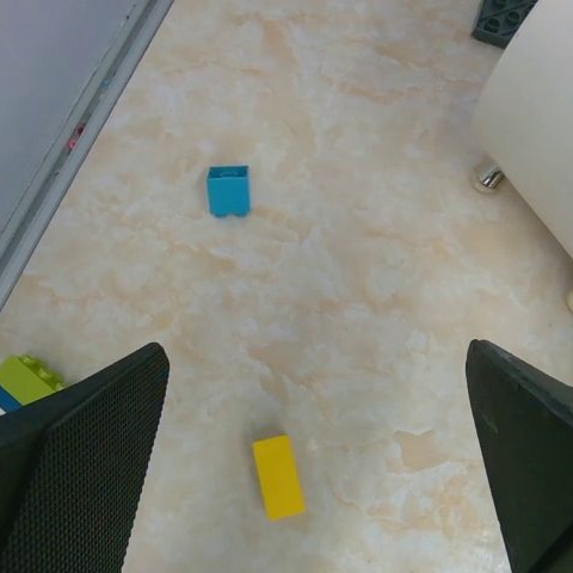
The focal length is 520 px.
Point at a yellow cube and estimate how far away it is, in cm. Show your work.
Pixel: (271, 450)
Endpoints: (269, 438), (287, 516)
Apparent size = √((287 - 269)² + (516 - 438)²) = 80 px
Actual size ≈ 5.0 cm
Distance from the camera = focal length × actual size / apparent size = 520 × 5.0 / 80 = 32.5 cm
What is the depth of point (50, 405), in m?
0.10
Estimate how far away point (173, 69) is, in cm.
44.9
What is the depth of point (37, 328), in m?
0.38
